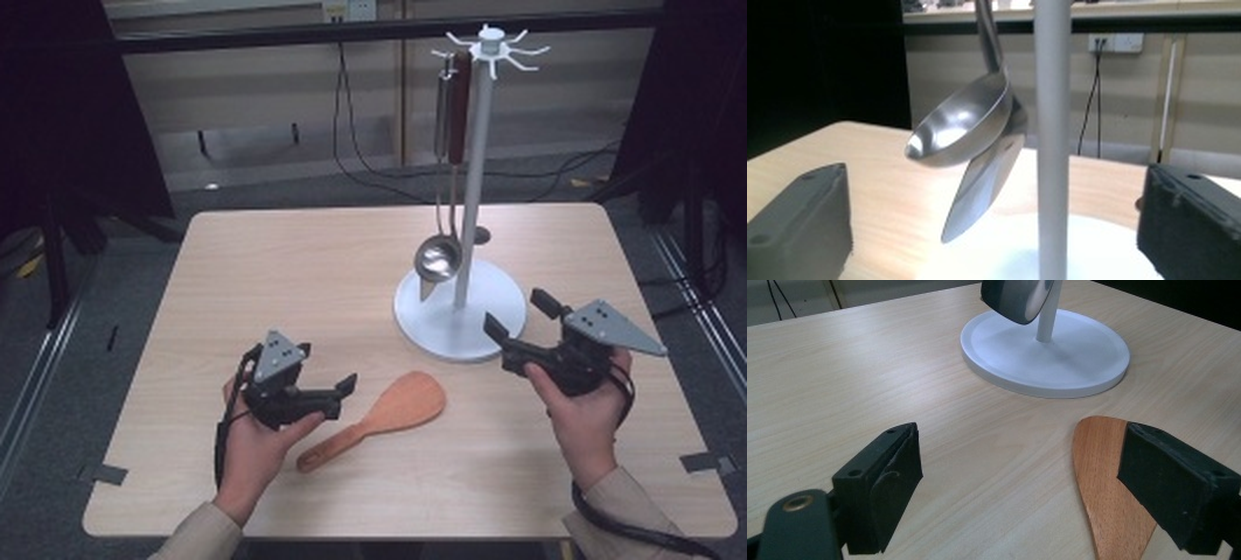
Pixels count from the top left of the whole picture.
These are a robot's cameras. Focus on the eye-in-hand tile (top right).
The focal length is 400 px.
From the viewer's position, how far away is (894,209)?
1.365 ft

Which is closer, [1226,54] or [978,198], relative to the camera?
[978,198]

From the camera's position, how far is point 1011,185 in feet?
1.48

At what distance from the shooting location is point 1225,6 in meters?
1.21

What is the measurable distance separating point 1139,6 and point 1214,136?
505 millimetres

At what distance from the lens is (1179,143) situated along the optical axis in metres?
1.44

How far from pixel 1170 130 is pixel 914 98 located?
3.549 feet

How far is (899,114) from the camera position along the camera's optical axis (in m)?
1.48

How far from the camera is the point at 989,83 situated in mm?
225

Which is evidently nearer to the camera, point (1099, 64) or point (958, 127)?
point (958, 127)

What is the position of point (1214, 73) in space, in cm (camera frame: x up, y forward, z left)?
(20.6, 132.4, -69.0)

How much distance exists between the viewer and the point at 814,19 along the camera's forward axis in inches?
54.64

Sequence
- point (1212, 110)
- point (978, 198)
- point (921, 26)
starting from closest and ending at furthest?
point (978, 198), point (921, 26), point (1212, 110)

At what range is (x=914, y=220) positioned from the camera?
0.39 metres

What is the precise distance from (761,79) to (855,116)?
0.36m

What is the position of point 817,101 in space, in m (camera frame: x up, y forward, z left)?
(0.152, 1.521, 0.698)

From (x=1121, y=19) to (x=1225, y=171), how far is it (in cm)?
76.1

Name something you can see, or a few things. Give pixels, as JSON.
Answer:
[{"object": "ladle bowl", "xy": [967, 125]}]
